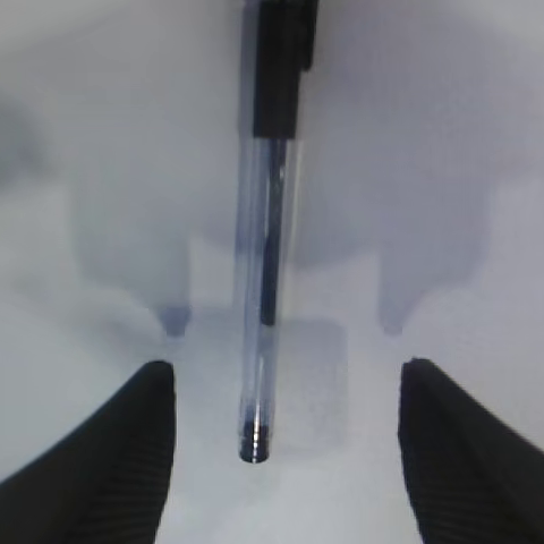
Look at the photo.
The distance between the lens and the pen at (x=266, y=227) is 13.7cm.
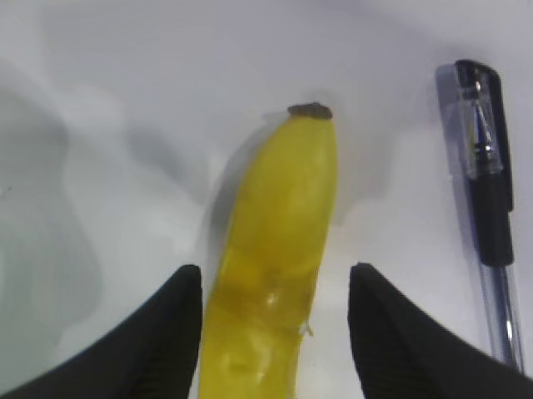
The distance between the lens and the pen is 13.6cm.
